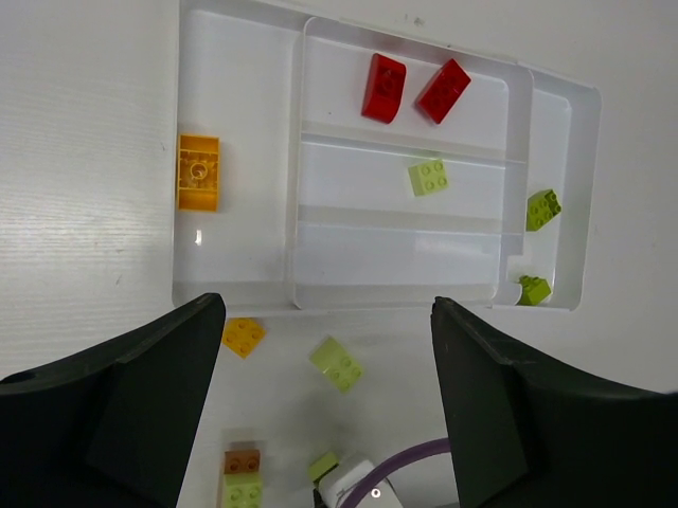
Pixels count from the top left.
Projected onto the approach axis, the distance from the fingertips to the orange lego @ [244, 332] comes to one hundred four millimetres.
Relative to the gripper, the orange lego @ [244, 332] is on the left.
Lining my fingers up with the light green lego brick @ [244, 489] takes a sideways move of seventy-five millimetres to the left.
